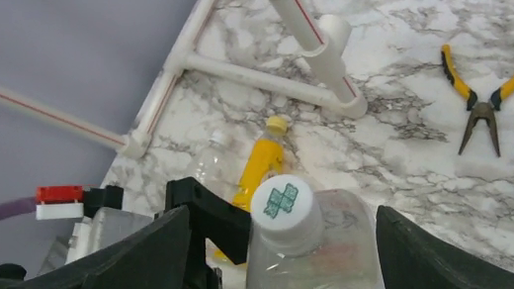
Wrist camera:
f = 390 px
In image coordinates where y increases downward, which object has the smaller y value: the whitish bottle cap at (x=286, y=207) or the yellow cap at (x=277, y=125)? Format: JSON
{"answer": "the yellow cap"}
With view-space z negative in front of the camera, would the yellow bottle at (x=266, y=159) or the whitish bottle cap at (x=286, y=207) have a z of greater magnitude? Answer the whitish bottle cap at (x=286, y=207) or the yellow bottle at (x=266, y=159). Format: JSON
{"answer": "the yellow bottle"}
